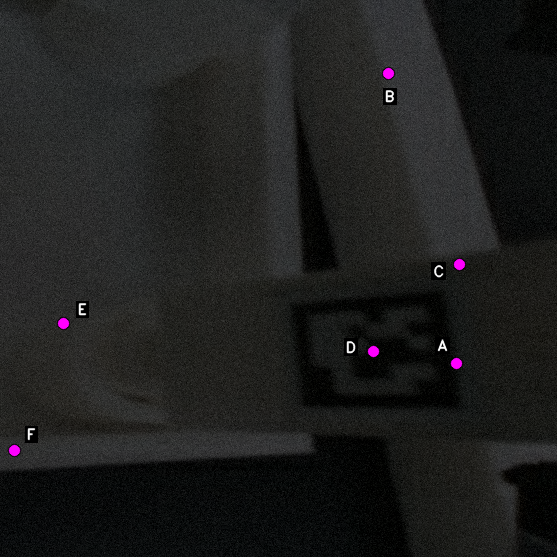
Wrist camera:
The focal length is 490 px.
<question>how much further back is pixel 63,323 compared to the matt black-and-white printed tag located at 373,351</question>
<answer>2.1 inches.</answer>
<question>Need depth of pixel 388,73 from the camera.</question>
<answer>7.2 inches.</answer>
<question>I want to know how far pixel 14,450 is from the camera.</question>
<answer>4.5 inches.</answer>
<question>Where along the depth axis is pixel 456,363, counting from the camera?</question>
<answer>3.2 inches.</answer>
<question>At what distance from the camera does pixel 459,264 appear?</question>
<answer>3.2 inches.</answer>
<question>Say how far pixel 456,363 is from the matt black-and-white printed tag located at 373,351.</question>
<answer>0.4 inches.</answer>
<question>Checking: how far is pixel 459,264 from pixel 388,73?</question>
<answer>4.9 inches.</answer>
